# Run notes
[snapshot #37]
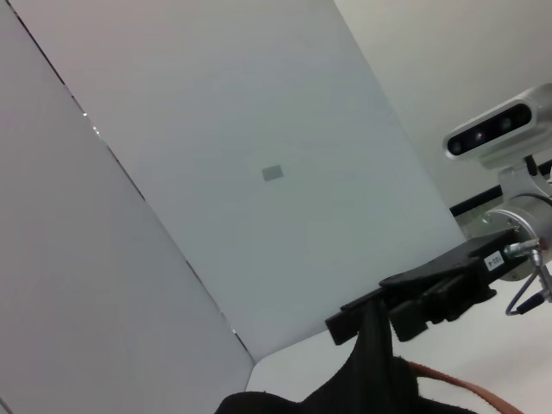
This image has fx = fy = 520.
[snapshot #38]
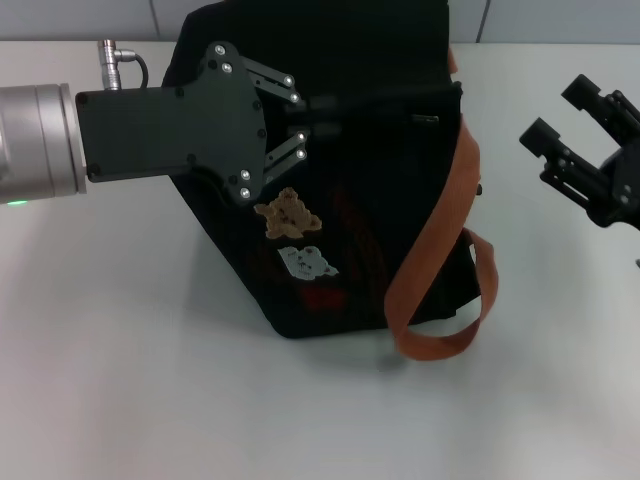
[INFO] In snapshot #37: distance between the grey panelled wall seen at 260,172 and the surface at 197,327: 0.259 m
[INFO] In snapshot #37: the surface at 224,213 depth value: 0.841 m
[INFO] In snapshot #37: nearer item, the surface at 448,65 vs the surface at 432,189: The surface at 432,189
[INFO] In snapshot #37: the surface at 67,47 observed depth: 0.787 m
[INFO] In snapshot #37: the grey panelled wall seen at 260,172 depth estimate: 0.816 m
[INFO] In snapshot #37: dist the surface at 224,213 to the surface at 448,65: 1.941 m
